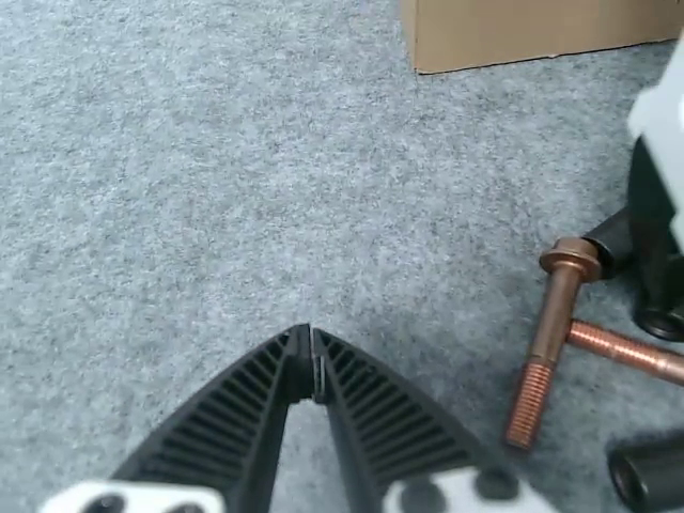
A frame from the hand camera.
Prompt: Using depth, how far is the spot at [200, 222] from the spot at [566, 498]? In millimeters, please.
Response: 169 millimeters

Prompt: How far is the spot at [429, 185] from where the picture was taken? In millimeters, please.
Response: 208 millimeters

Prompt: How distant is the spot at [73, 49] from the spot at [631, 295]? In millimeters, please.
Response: 313 millimeters

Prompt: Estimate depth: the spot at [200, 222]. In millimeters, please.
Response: 210 millimeters

